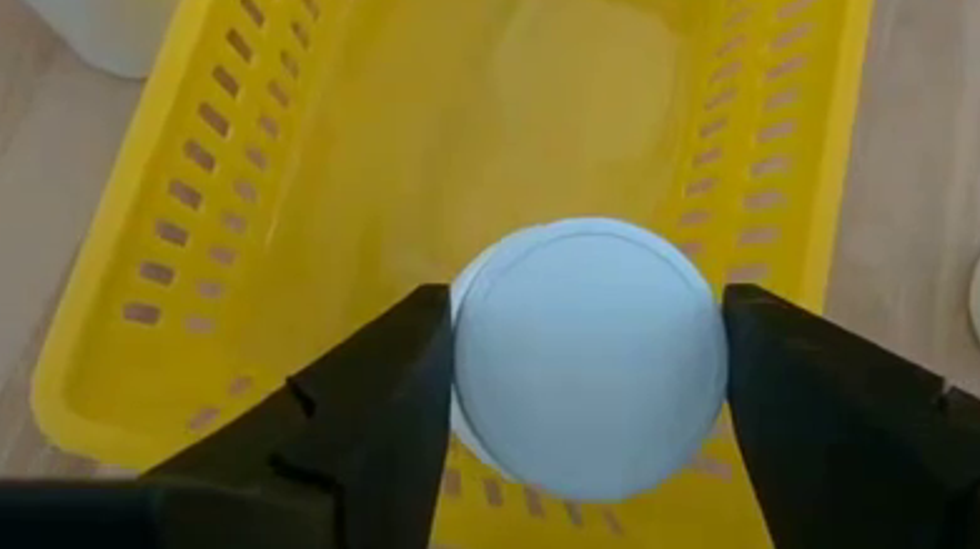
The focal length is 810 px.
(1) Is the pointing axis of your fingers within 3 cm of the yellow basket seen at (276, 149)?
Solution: No
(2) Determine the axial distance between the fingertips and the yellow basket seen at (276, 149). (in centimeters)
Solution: The yellow basket seen at (276, 149) is 6.9 cm ahead.
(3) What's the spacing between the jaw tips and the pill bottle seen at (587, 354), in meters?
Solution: It's 0.007 m.
